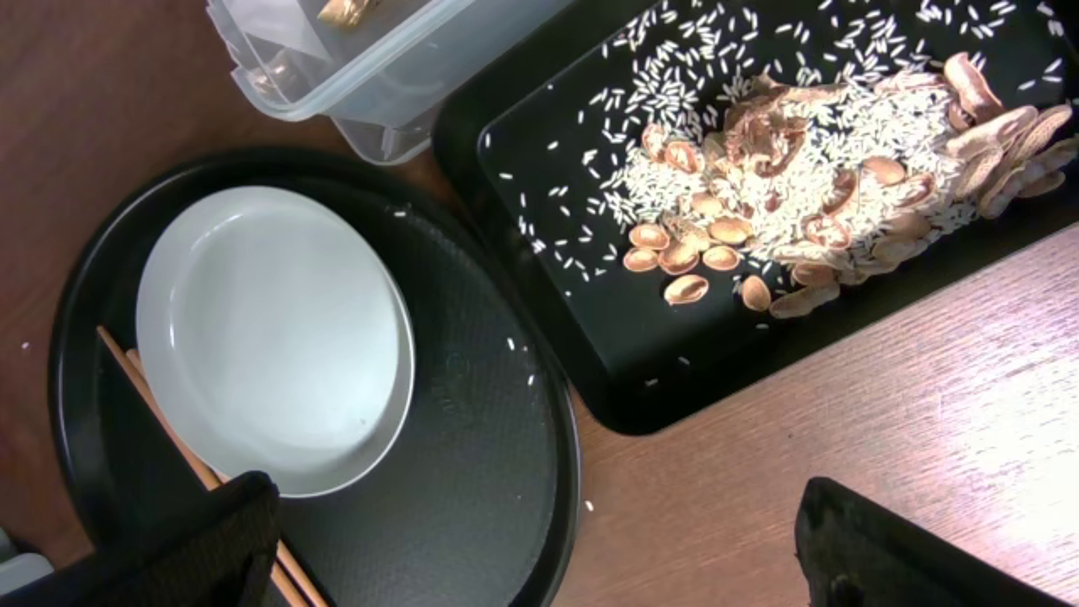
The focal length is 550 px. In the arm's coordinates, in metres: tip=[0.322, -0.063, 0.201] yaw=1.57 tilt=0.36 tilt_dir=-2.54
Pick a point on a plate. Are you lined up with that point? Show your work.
Plate: pixel (275, 334)
Going straight down, the gripper lands at: (616, 317)
Gap right in the picture ≈ -0.211 m
Gap up in the picture ≈ -0.019 m
Picture right, in the arm's axes = (cos(yaw), sin(yaw)) = (cos(1.57), sin(1.57)) = (0.001, 1.000)
Picture up, in the arm's axes = (-sin(yaw), cos(yaw)) = (-1.000, 0.001)
Move = gap right × picture right + gap up × picture up = -0.211 × (0.001, 1.000) + (-0.019) × (-1.000, 0.001) = (0.019, -0.211) m
Target = tip + move = (0.322, -0.063) + (0.019, -0.211) = (0.341, -0.274) m
Length of the move = √(0.019² + (-0.211)²) = 0.212 m
Lined up (within 0.02 m)? 0.212 ≥ 0.02, so no
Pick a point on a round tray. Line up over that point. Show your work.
Round tray: pixel (447, 531)
Going straight down, the gripper lands at: (616, 317)
Gap right in the picture ≈ -0.100 m
Gap up in the picture ≈ -0.139 m
Picture right, in the arm's axes = (cos(yaw), sin(yaw)) = (cos(1.57), sin(1.57)) = (0.001, 1.000)
Picture up, in the arm's axes = (-sin(yaw), cos(yaw)) = (-1.000, 0.001)
Move = gap right × picture right + gap up × picture up = -0.100 × (0.001, 1.000) + (-0.139) × (-1.000, 0.001) = (0.139, -0.100) m
Target = tip + move = (0.322, -0.063) + (0.139, -0.100) = (0.461, -0.163) m
Length of the move = √(0.139² + (-0.100)²) = 0.171 m
Lined up before moving (within 0.02 m)? 0.171 ≥ 0.02, so no
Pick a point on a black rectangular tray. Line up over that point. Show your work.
Black rectangular tray: pixel (653, 356)
Going straight down, the gripper lands at: (616, 317)
Gap right in the picture ≈ 0.020 m
Gap up in the picture ≈ -0.021 m
Picture right, in the arm's axes = (cos(yaw), sin(yaw)) = (cos(1.57), sin(1.57)) = (0.001, 1.000)
Picture up, in the arm's axes = (-sin(yaw), cos(yaw)) = (-1.000, 0.001)
Move = gap right × picture right + gap up × picture up = 0.020 × (0.001, 1.000) + (-0.021) × (-1.000, 0.001) = (0.021, 0.020) m
Target = tip + move = (0.322, -0.063) + (0.021, 0.020) = (0.343, -0.043) m
Length of the move = √(0.021² + 0.020²) = 0.029 m
Lined up before moving (within 0.02 m)? 0.029 ≥ 0.02, so no
